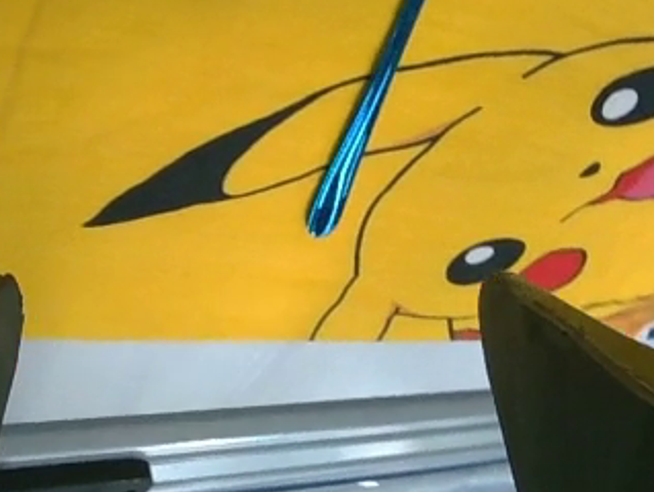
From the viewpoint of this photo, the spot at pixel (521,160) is 25.4cm away.
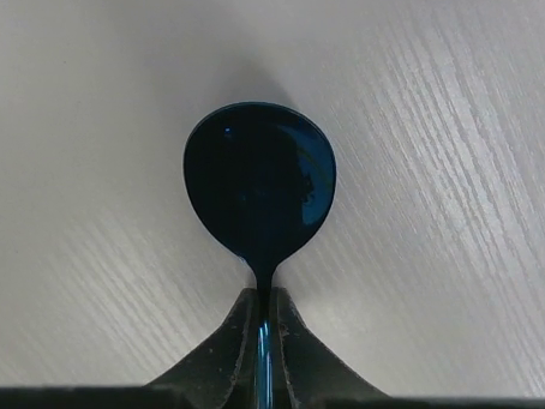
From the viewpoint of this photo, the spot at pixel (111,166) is 13.7cm away.
